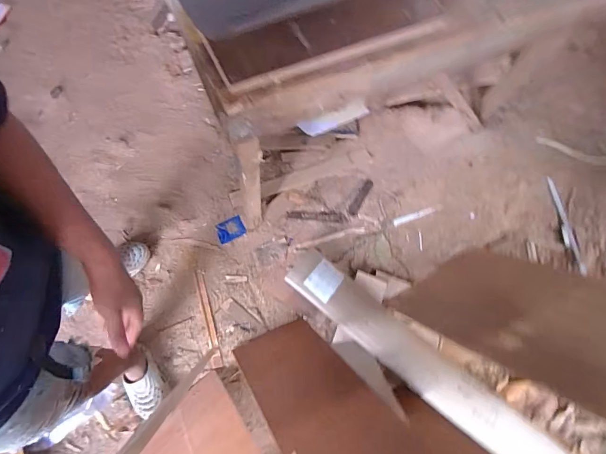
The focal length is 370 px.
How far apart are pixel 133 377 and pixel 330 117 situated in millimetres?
1250

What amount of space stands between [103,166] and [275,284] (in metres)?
0.95

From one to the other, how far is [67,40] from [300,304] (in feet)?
6.06

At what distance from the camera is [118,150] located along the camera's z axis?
161.2 centimetres

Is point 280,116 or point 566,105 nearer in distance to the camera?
point 280,116

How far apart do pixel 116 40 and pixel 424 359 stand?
6.730ft

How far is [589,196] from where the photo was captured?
181.1cm

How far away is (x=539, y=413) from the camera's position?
4.749 ft

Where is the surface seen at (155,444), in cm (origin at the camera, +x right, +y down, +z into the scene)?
(-48.1, 71.1, 115.9)

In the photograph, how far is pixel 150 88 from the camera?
1.72 metres

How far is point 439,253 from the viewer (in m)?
1.60

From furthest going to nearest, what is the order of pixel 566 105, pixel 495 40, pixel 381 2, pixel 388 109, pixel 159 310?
pixel 566 105, pixel 388 109, pixel 159 310, pixel 495 40, pixel 381 2

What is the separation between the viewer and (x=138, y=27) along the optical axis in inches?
71.91

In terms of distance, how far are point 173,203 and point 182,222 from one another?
0.10 m

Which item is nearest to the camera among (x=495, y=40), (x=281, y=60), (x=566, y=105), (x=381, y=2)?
(x=281, y=60)

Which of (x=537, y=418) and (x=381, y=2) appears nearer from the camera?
(x=381, y=2)

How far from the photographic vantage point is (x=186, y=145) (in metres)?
1.63

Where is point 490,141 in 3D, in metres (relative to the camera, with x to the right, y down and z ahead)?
(0.767, -0.352, 1.609)

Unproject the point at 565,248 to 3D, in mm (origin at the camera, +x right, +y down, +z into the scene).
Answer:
(1092, 92, 1672)

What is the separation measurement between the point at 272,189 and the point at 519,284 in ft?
3.13

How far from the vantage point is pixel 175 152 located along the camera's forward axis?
5.322 ft

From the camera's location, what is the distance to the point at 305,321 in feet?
4.54
